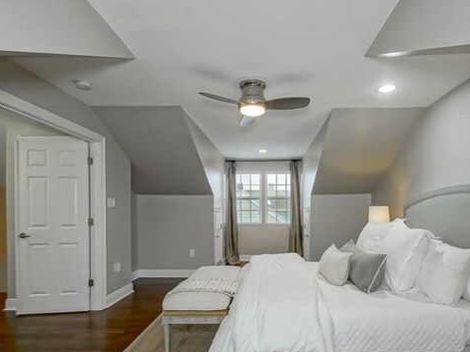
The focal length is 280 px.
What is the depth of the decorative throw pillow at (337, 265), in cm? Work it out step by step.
Edges: (344, 251), (328, 283)
True size ≈ 30.1 cm
Size in pixels = √((344 − 328)² + (283 − 251)²) = 36 px
Depth = focal length × true size ÷ size in pixels = 280 × 30.1 ÷ 36 = 234.1 cm
